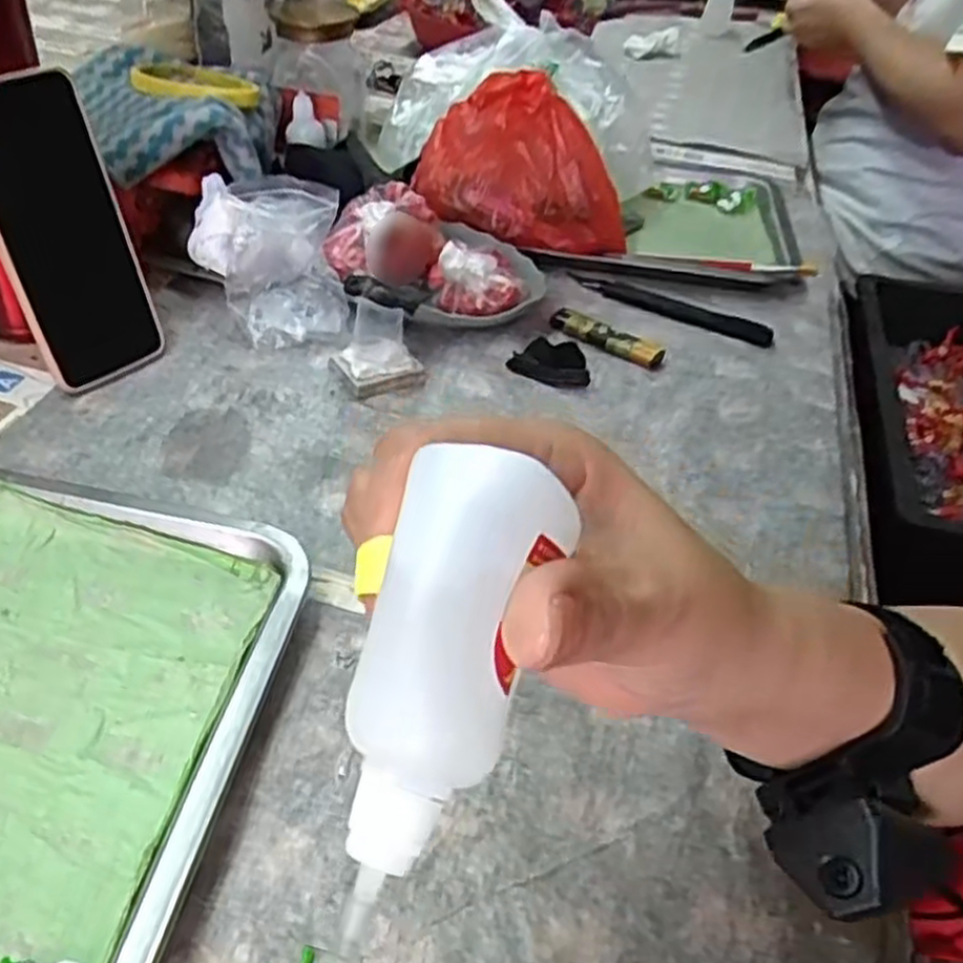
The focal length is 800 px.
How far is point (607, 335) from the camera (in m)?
0.541
